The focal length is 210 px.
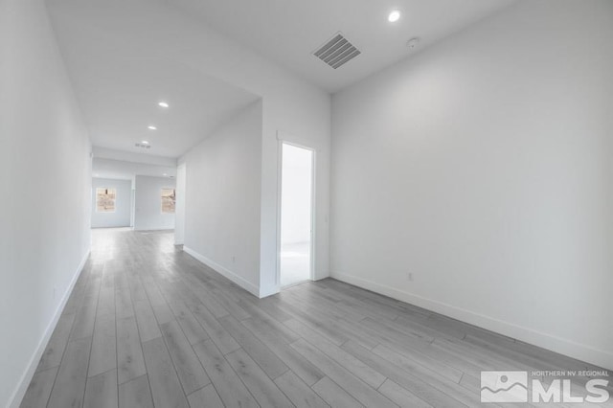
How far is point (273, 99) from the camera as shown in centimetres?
307

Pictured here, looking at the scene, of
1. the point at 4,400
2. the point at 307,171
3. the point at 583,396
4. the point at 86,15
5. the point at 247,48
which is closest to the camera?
the point at 4,400

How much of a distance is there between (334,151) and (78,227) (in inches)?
194

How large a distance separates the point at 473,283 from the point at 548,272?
600 millimetres

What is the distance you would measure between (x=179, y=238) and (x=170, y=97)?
16.7ft

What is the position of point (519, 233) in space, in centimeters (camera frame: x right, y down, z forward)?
(213, 29, 210)

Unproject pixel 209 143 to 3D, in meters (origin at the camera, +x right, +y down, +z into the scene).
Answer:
(-2.15, -1.35, 4.65)

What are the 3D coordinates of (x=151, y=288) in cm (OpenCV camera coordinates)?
(-236, 129, 320)

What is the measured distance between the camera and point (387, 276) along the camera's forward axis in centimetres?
306

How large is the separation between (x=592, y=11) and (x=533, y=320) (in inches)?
110

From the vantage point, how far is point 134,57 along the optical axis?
2246 millimetres

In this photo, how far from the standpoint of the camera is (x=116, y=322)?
228cm

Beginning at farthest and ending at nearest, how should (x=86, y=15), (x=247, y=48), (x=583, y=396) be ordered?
(x=247, y=48), (x=86, y=15), (x=583, y=396)

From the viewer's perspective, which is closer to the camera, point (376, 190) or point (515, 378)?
point (515, 378)

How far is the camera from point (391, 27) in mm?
2445

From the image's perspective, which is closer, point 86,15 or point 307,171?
point 86,15

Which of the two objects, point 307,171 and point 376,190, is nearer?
point 376,190

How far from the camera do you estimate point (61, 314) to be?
2418 millimetres

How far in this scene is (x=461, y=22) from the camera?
2.37 meters

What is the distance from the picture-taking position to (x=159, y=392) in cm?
143

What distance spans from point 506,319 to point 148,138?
7063 millimetres

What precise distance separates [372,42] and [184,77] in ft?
7.78

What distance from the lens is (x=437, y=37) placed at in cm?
258
